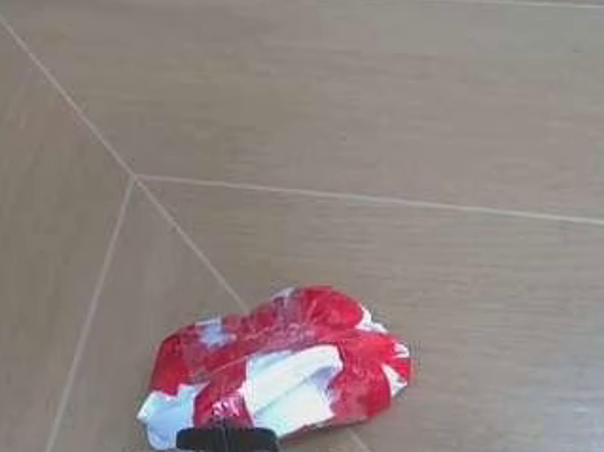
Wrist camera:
Of the two, the wood floor seen at column 440, row 93 and point column 158, row 278, the one nearest the camera is point column 158, row 278.
The estimated depth of point column 559, row 106 from the camera is 36.9 centimetres.
The camera depth at point column 127, row 6 is 40.9 centimetres.
Subtracting the depth of point column 38, row 328 from that of point column 97, row 67 gives 9.1 centimetres.
Of point column 510, row 208 and point column 561, row 417, the one farther from the camera is point column 510, row 208.
Measured in 3D, the distance from point column 158, row 278 to point column 561, row 417 is 16.1 centimetres.
The direct distance between the wood floor seen at column 440, row 93 and point column 97, row 67 works out to 17.3 centimetres.
As the crow flies, point column 510, row 208 to point column 127, row 6 is 23.0 centimetres.
